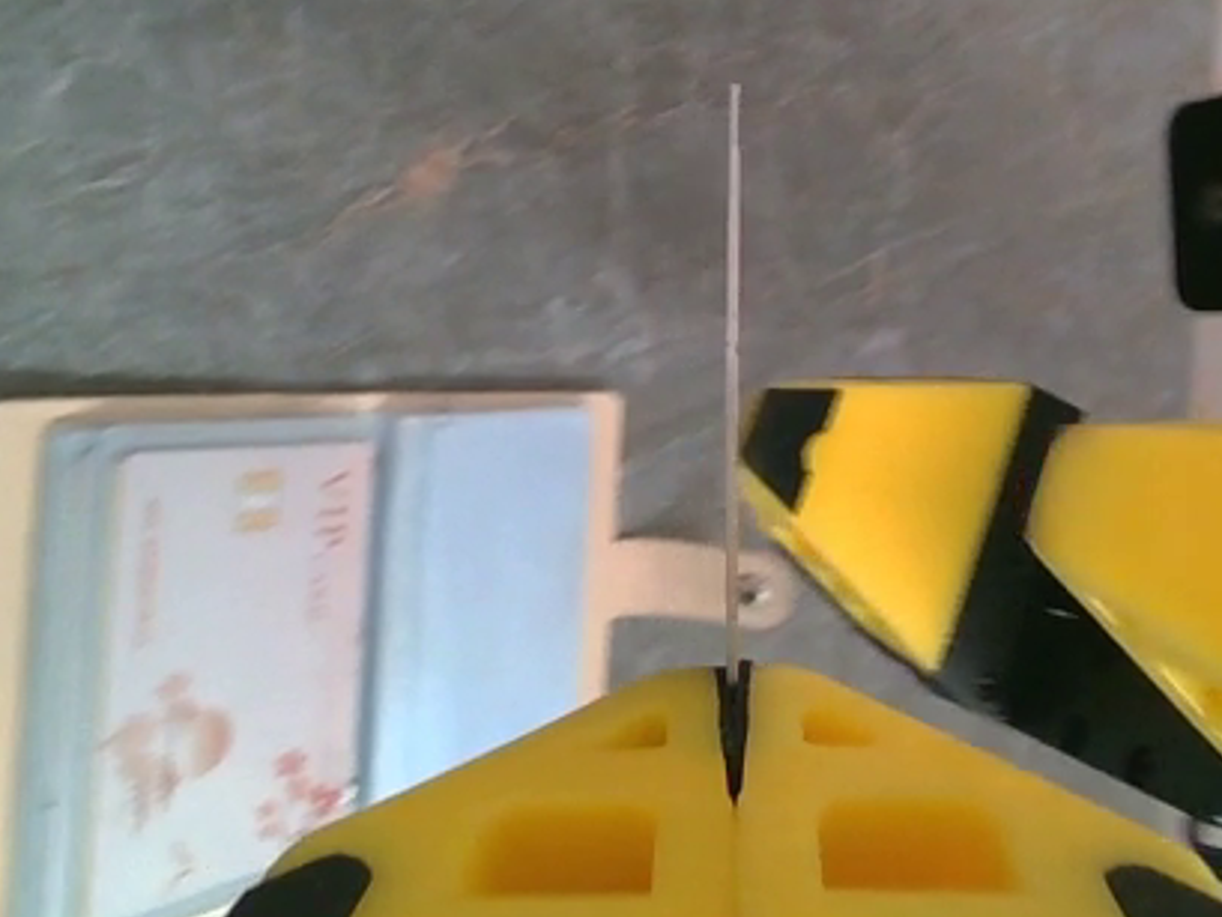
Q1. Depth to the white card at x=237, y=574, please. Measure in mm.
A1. ~230 mm

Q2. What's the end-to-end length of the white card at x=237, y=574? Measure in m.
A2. ~0.085 m

